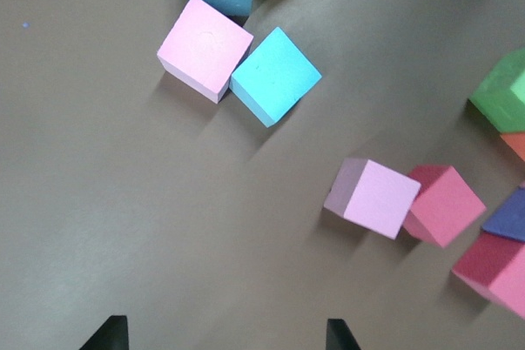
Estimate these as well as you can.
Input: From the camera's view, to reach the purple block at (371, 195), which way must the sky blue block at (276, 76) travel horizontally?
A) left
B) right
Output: B
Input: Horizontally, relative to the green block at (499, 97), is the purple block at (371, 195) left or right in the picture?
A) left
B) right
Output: A
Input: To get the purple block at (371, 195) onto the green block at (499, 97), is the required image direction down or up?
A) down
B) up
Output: B
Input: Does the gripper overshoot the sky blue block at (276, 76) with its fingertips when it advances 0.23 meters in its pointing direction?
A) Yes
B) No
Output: A
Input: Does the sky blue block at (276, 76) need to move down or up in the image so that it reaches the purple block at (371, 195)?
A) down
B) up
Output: A
